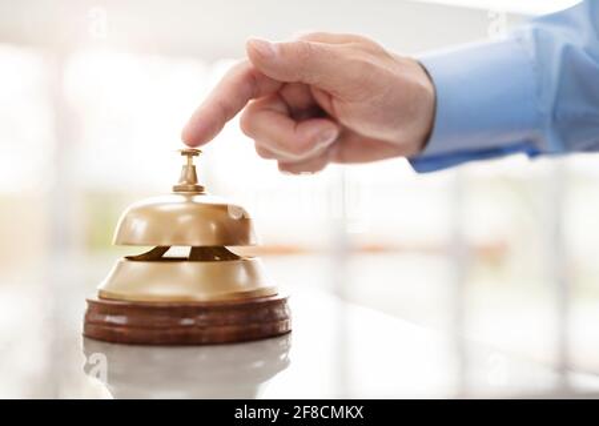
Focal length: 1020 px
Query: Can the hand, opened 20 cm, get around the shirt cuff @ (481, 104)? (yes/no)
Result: yes
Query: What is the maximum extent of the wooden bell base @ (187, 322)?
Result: 8.7 cm
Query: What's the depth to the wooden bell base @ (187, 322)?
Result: 42.4 cm
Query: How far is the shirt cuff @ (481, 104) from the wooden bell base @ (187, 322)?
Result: 23.1 cm
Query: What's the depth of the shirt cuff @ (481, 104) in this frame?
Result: 56.6 cm
